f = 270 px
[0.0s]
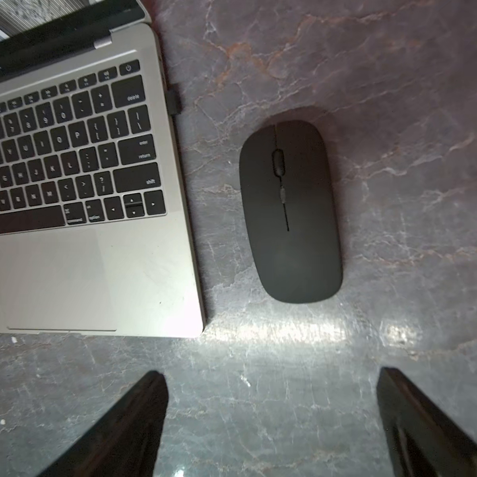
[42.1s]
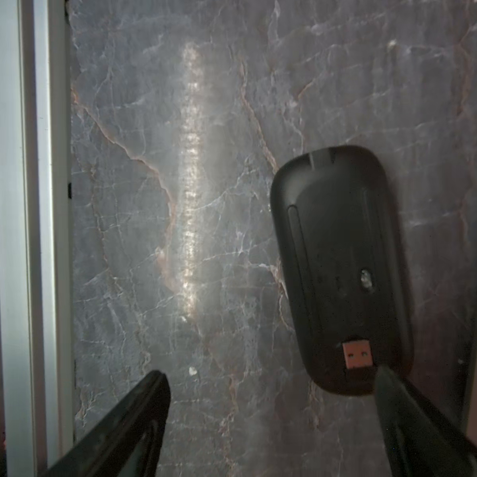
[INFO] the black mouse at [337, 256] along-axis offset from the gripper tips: 4.2 centimeters.
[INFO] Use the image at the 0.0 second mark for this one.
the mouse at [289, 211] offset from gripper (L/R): Right 1.2 centimeters.
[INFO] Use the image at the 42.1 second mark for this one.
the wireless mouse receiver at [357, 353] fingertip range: 5.2 centimeters.
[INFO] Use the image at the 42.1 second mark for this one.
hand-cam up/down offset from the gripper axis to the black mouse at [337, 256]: Up 2.5 centimeters.
